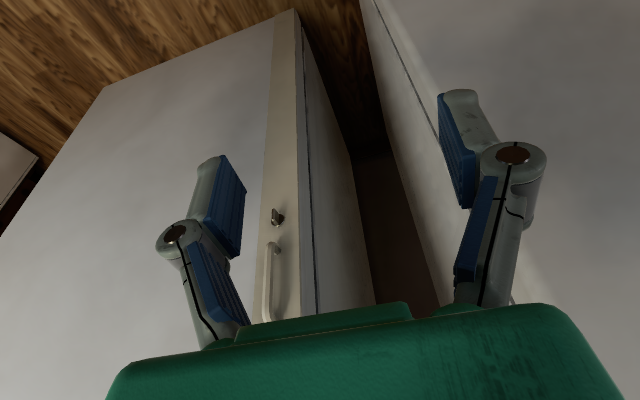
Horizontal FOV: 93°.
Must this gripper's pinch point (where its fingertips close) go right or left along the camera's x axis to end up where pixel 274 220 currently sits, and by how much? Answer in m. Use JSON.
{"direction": "left", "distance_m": 0.075}

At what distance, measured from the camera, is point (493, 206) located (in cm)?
7.1

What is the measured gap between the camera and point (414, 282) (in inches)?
44.31

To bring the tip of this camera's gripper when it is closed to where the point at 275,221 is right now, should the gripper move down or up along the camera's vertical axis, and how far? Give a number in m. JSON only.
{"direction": "down", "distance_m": 0.051}

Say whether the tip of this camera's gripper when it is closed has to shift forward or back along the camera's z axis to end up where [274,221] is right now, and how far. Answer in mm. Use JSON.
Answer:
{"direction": "forward", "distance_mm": 341}

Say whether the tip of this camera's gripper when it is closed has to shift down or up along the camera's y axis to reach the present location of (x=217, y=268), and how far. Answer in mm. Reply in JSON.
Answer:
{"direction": "down", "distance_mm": 39}

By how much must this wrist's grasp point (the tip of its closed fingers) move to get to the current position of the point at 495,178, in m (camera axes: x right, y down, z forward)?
(0.040, 0.012, -0.049)

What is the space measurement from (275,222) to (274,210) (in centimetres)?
2.0

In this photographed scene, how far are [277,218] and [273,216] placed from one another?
11mm

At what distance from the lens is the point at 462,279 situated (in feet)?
0.213

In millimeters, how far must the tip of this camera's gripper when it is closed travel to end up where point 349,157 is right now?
1423

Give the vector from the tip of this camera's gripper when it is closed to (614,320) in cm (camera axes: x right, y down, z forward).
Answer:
(15.3, 8.2, 3.5)

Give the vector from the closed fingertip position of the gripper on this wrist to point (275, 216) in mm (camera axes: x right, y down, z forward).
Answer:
(-74, 43, 345)

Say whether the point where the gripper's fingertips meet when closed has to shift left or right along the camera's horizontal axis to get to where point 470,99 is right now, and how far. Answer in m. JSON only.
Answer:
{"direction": "right", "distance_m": 0.048}

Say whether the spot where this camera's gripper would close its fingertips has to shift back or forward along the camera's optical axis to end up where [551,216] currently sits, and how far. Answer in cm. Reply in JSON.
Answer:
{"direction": "forward", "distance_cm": 7.7}

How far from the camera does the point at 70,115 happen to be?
136.0 cm

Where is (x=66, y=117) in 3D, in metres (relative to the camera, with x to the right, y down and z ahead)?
(-1.148, -0.374, 1.366)

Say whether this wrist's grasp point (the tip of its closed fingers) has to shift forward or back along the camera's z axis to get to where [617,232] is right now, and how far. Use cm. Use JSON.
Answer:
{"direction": "forward", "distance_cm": 5.9}

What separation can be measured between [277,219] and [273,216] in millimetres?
11

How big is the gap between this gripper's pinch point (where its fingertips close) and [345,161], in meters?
1.188
